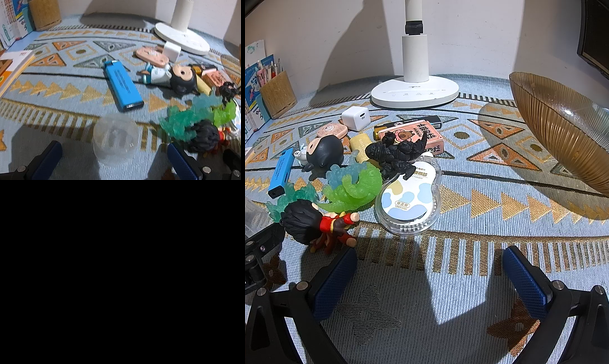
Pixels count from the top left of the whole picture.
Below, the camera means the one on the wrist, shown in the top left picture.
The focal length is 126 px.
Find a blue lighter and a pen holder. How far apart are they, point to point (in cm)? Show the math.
Blue lighter: at (122, 85), depth: about 14.2 cm
Pen holder: at (44, 11), depth: about 24.9 cm
Difference in the image plane: about 33.7 cm
Depth difference = 24.9 - 14.2 = 10.7 cm
Distance = sqrt(difference in the image plane^2 + depth difference^2) = sqrt(33.7^2 + 10.7^2) = 35.4 cm
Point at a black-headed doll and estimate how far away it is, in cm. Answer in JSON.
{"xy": [170, 77], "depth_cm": 13.6}
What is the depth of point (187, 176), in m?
0.066
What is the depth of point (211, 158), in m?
0.101
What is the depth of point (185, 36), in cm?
24.0
